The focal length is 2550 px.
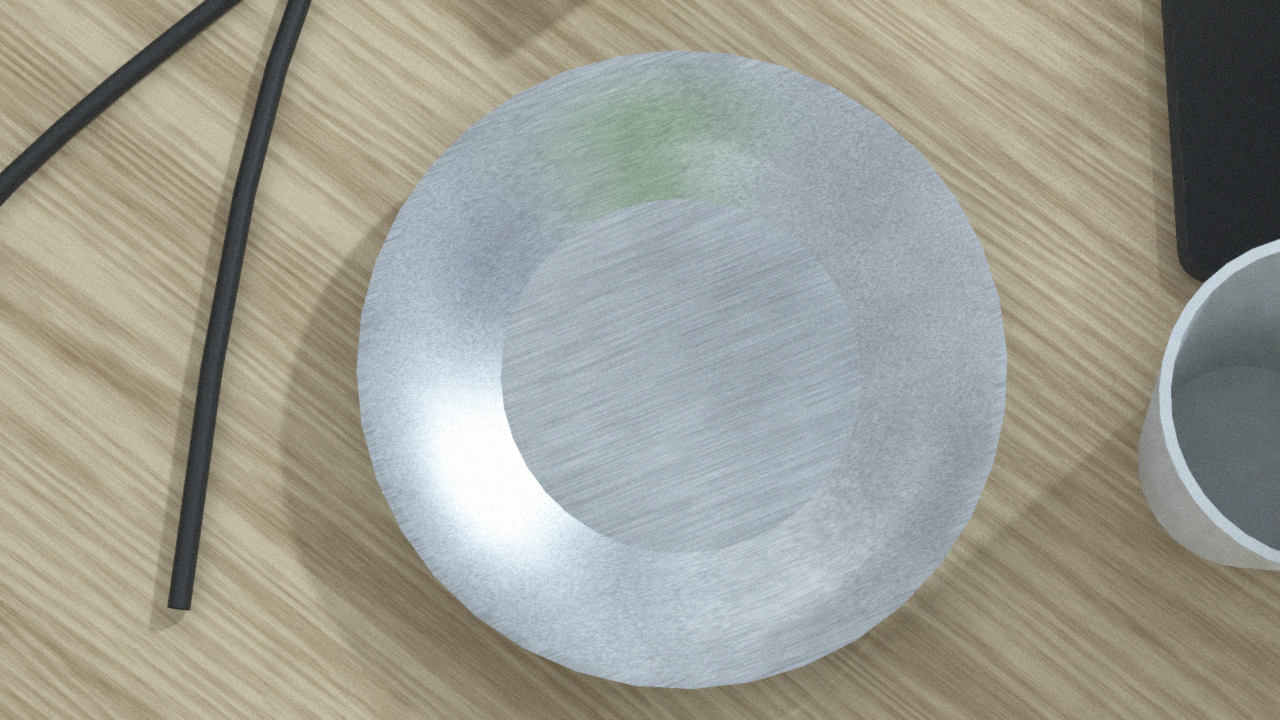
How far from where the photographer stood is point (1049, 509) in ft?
2.448

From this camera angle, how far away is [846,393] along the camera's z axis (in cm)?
74.9

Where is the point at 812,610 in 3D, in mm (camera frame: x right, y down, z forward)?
(49, 71, 724)

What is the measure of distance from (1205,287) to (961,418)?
9.9cm

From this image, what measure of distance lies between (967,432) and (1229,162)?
117 mm

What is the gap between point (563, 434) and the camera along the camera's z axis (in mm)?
747

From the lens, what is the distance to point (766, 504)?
74.2cm

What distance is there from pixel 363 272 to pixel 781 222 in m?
0.125

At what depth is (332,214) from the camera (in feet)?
2.506

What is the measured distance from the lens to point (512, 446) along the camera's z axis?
745 mm

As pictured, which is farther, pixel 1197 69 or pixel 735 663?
pixel 1197 69

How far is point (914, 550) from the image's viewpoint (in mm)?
724

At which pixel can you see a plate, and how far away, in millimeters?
[682,369], 750 millimeters

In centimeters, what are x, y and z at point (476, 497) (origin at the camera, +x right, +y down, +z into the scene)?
(-4.7, 4.0, 73.5)

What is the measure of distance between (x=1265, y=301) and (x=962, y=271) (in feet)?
0.291

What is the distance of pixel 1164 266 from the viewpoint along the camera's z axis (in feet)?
2.494

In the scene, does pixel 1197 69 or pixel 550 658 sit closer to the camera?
pixel 550 658
